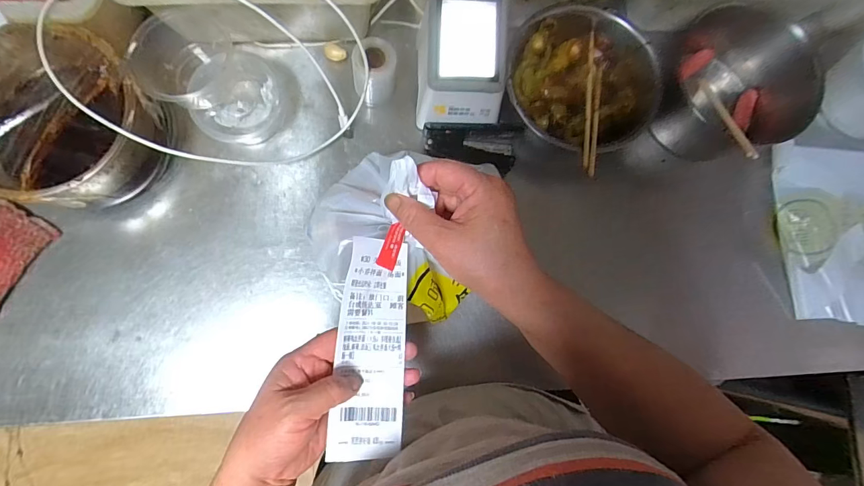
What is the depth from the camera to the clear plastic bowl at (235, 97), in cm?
49.0
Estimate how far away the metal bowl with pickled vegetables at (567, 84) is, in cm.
51.6
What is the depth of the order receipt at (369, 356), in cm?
32.7
